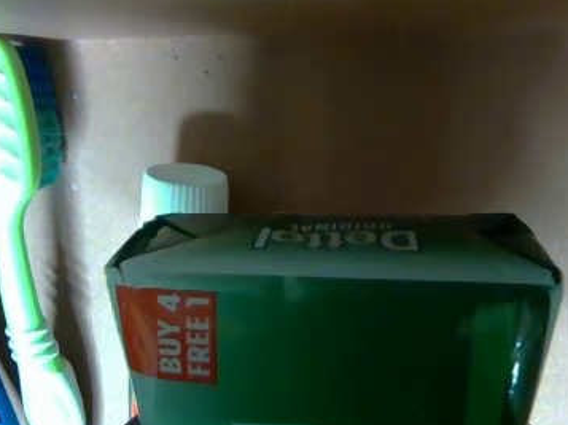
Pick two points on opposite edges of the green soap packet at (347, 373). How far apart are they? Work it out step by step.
Real size ≈ 4.9 cm
Endpoints: (132, 373), (538, 373)
Size in the image = 538 − 132 = 406 px
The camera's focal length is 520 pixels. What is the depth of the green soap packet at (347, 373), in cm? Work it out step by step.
Depth = focal length × real size / size in the image = 520 × 4.9 / 406 = 6.3 cm
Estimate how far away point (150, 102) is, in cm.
10.6
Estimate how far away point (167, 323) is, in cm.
6.1
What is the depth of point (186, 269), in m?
0.061
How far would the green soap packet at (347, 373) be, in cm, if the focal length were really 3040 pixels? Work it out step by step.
Depth = focal length × real size / size in the image = 3040 × 4.9 / 406 = 36.7 cm
